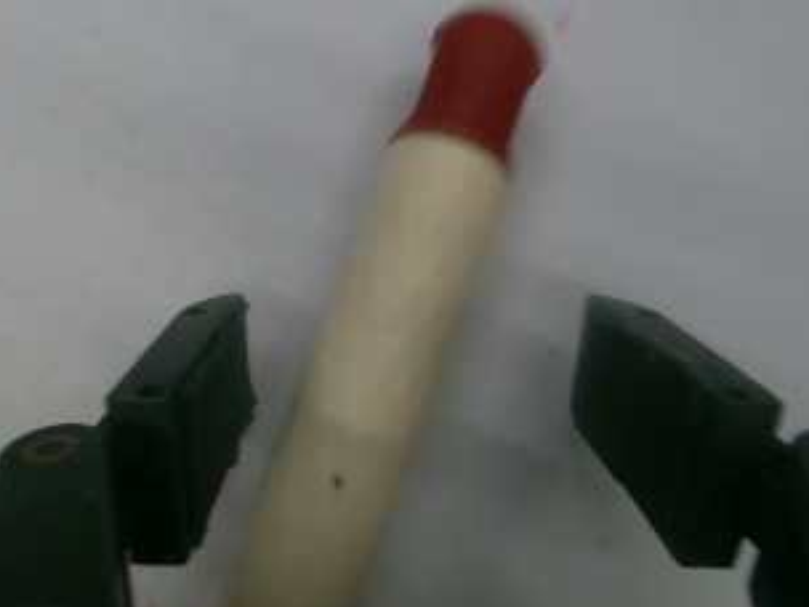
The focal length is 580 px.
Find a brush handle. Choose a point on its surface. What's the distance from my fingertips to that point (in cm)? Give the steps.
Where the fingertips would meet: pixel (412, 352), depth ≈ 11.2 cm
Brush handle: pixel (389, 347), depth ≈ 9.8 cm
Forward = object depth − fingertip depth = 9.8 − 11.2 = -1.4 cm
Right of the fingertips ≈ -0.5 cm
Down from the fingertips ≈ -0.2 cm
Total distance = √(forward² + right² + down²) = √((-1.4)² + (-0.5)² + (-0.2)²) = 1.5 cm
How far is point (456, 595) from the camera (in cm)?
10.7
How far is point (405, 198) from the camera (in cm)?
10.3
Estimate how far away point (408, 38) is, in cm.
12.8
